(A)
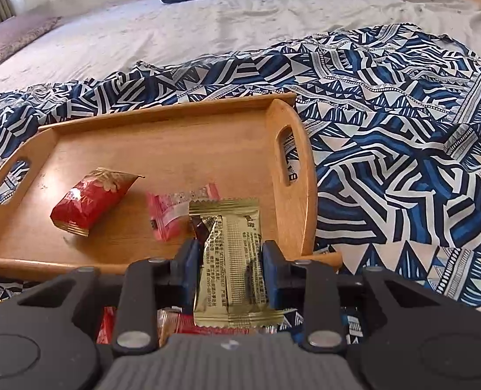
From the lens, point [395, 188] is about 11.3 inches away.
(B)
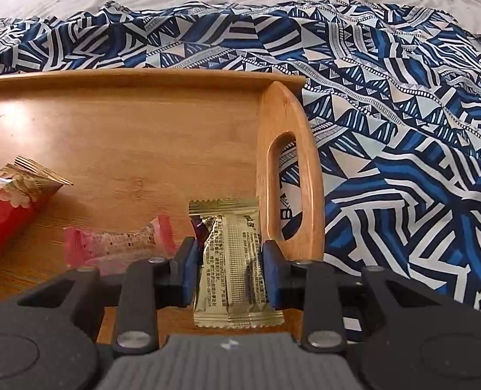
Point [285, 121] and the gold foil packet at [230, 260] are 5.2 inches apart.
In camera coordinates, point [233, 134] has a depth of 10.0 inches.
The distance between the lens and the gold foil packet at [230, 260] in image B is 5.5 inches.
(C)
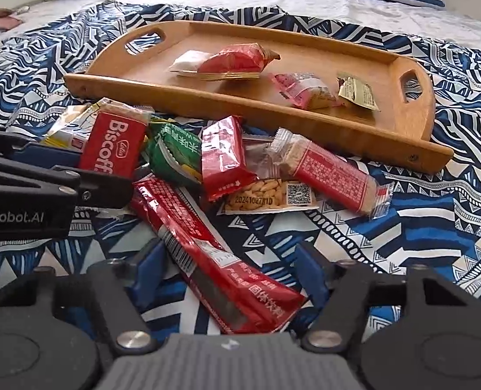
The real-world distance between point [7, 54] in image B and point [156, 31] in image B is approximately 8.2 inches.
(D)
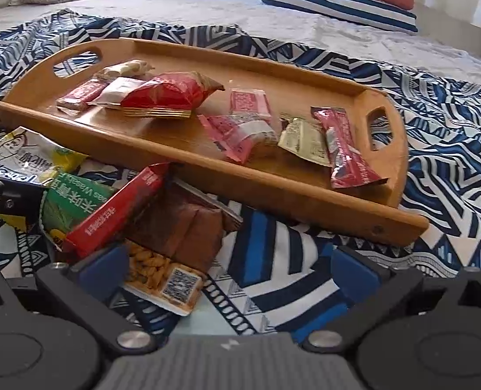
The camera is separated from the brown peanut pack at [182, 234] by 6.4 inches.
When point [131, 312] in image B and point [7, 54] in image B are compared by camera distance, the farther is point [7, 54] in image B.
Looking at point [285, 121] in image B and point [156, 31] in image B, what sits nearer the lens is point [285, 121] in image B.
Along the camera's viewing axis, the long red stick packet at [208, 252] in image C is 5.4 inches out.
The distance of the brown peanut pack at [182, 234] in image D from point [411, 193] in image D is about 7.2 inches.
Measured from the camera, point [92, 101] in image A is 19.1 inches away.
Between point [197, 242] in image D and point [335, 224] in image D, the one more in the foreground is point [197, 242] in image D.
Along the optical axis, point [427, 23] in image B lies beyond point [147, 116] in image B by 6.7 inches.
